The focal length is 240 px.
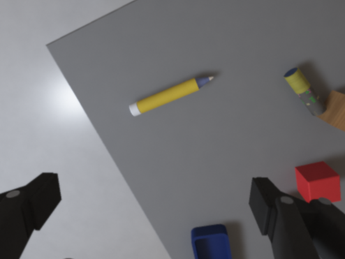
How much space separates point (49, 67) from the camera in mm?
914

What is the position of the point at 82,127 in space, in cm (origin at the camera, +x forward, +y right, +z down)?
(100.1, -37.0, -1.0)

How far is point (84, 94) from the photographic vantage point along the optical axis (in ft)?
1.022

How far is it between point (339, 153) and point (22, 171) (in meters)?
1.181

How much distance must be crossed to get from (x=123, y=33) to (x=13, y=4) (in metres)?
0.815

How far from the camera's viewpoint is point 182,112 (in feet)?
1.037

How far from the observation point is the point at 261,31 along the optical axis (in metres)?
0.277

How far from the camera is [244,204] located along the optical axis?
367 millimetres

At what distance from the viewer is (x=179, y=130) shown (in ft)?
1.069

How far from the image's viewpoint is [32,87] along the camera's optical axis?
94.6 cm

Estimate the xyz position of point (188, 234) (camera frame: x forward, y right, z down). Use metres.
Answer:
(0.391, 0.026, 0.166)

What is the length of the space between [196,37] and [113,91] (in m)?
0.124

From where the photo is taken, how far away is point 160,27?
10.97 inches

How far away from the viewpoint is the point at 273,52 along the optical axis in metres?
0.285

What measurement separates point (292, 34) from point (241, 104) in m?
0.101

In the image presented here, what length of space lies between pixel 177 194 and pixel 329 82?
25.3cm

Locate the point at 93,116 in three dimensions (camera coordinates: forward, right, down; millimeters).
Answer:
(322, -105, -18)
